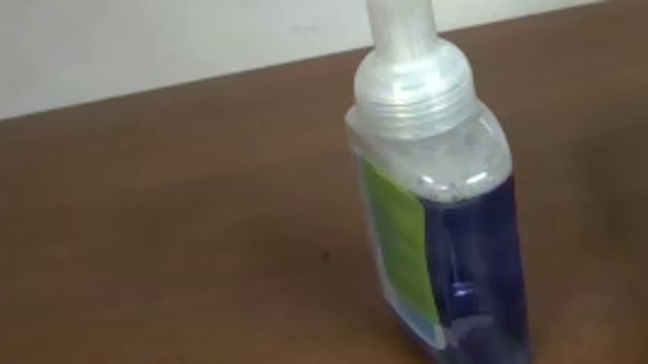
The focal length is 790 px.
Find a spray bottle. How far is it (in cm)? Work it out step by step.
Position in the image: (430, 149)
Endpoints: (359, 168), (504, 138)
Apparent size = √((504 - 359)² + (168 - 138)²) = 148 px
Real size ≈ 5.1 cm
Depth = focal length × real size / apparent size = 790 × 5.1 / 148 = 27.2 cm
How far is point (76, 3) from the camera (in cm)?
59.3
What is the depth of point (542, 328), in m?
0.339
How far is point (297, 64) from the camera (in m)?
0.625
